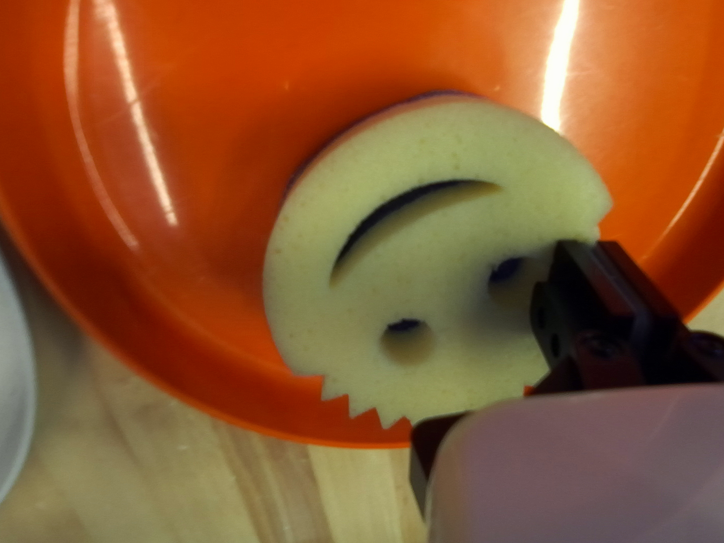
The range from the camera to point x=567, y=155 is 14 centimetres.
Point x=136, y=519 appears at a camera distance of 24 centimetres.
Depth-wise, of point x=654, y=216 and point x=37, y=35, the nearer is point x=37, y=35.
